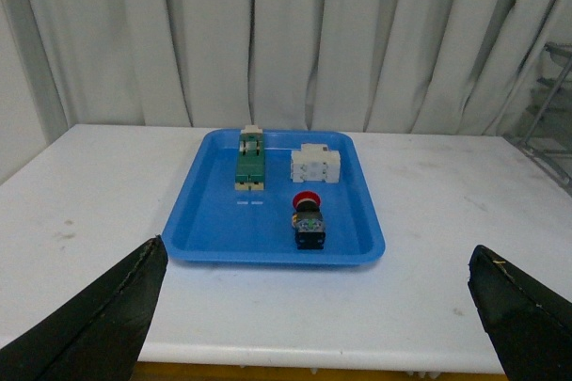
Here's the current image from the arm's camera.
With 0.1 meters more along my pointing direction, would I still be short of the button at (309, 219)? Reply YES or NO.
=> YES.
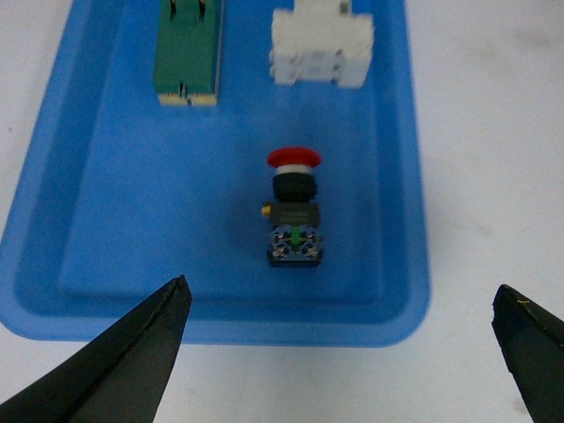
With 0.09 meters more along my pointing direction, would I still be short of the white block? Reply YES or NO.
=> YES.
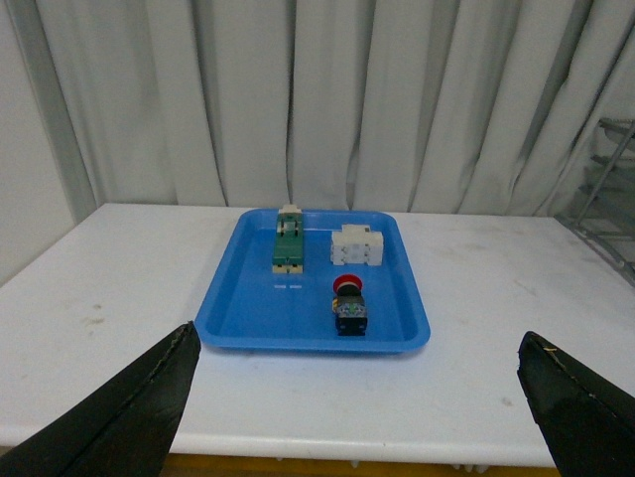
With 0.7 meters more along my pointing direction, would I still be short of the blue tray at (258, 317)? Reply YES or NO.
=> NO.
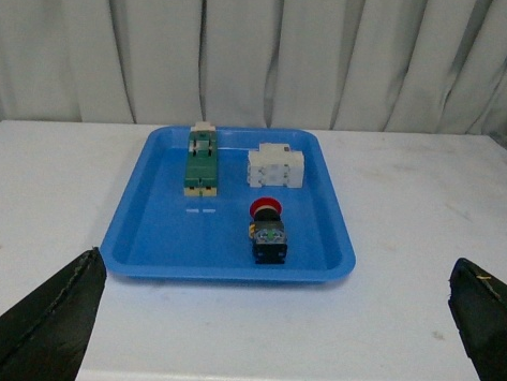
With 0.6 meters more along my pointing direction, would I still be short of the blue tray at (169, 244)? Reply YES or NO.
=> NO.
